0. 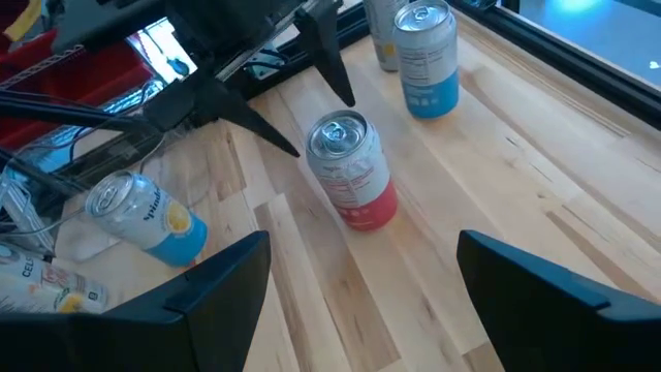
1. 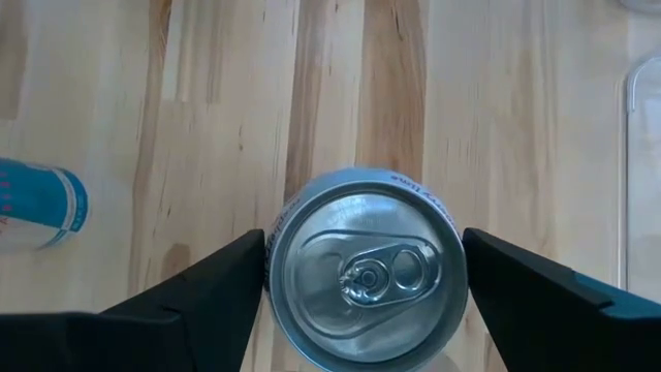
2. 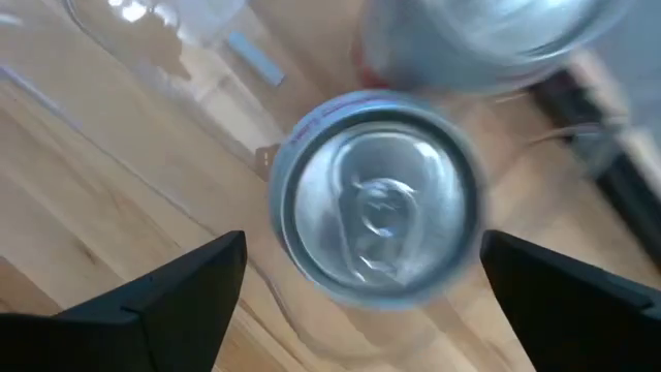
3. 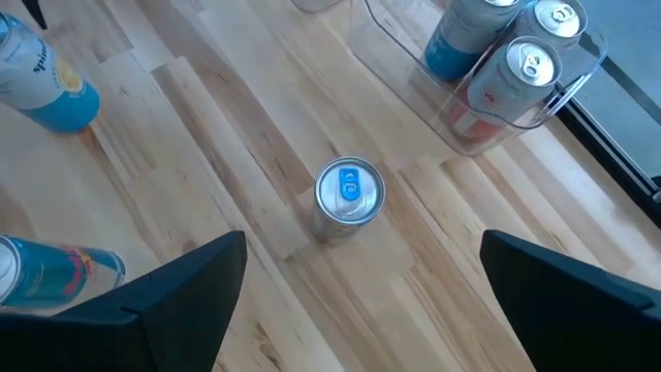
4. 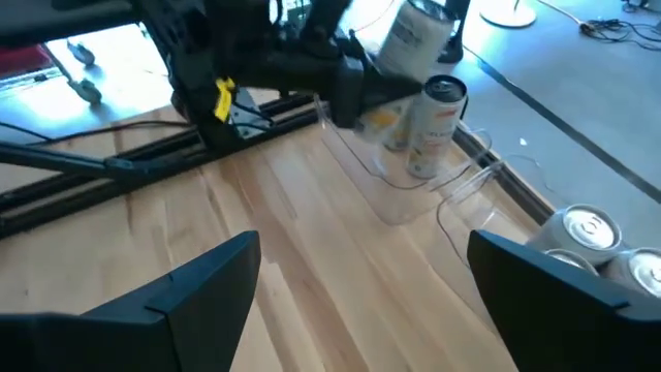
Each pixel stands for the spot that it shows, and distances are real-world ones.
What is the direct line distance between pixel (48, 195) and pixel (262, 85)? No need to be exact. 45 centimeters
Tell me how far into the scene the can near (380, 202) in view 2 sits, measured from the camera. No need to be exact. 9 centimeters
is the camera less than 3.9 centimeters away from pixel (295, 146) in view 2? nope
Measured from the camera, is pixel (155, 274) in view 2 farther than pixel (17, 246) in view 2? nope
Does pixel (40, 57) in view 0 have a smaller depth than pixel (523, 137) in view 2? nope
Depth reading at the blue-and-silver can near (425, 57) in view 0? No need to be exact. 34 centimeters
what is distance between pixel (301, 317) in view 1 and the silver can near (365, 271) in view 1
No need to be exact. 2 centimeters
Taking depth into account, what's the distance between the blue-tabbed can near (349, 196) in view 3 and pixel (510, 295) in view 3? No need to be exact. 16 centimeters
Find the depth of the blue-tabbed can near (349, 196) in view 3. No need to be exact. 25 centimeters
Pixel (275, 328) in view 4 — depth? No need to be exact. 41 centimeters
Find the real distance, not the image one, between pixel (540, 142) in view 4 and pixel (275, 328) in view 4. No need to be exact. 179 centimeters
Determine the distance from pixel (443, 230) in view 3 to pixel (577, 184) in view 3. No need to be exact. 19 centimeters
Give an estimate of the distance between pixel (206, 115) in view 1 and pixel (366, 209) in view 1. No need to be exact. 13 centimeters
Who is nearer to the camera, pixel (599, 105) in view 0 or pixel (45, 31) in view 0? pixel (599, 105) in view 0
